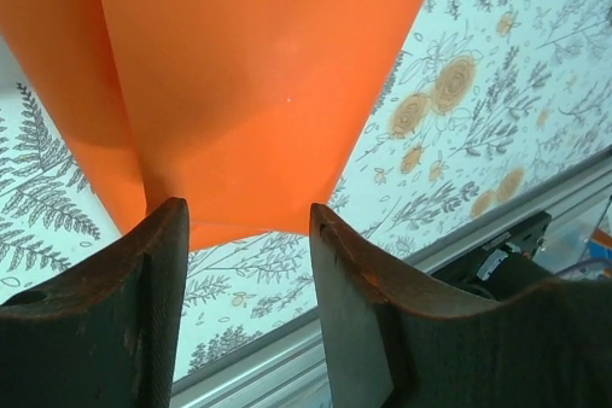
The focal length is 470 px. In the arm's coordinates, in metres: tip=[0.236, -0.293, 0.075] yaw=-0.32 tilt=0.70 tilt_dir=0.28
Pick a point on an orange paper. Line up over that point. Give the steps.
Orange paper: pixel (261, 17)
Spot straight below the gripper: (190, 161)
Error right in the image ≈ 0.026 m
Error up in the image ≈ 0.051 m
Image right, in the arm's axes = (cos(yaw), sin(yaw)) = (cos(-0.32), sin(-0.32)) = (0.949, -0.315)
Image up, in the arm's axes = (-sin(yaw), cos(yaw)) = (0.315, 0.949)
Move = error right × image right + error up × image up = 0.026 × (0.949, -0.315) + 0.051 × (0.315, 0.949) = (0.041, 0.040) m
New position = tip + move = (0.236, -0.293) + (0.041, 0.040) = (0.277, -0.253) m
Distance to move = √(0.041² + 0.040²) = 0.057 m
Lined up before the move (within 0.02 m)? 0.057 ≥ 0.02, so no
